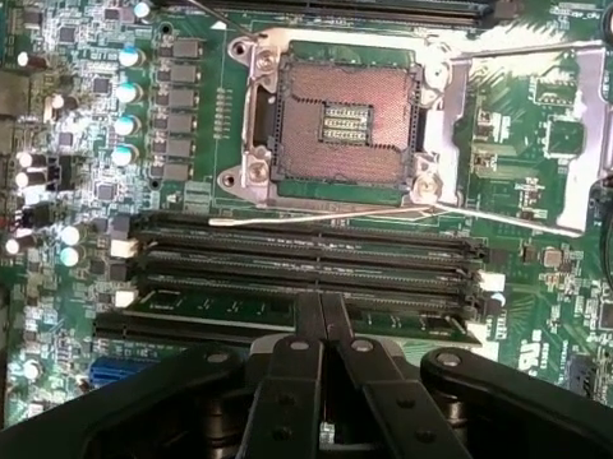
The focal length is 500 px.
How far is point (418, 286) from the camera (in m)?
0.21
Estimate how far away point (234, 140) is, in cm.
21.5
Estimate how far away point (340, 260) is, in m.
0.21
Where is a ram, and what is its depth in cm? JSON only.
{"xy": [220, 298], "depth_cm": 21.0}
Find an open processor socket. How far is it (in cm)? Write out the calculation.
Location: (341, 124)
Endpoints: (244, 114), (453, 130)
Apparent span = √((453 − 244)² + (130 − 114)²) = 210 px
Real span ≈ 8.5 cm
Distance from the camera = focal length × real span ÷ apparent span = 500 × 8.5 ÷ 210 = 20.2 cm
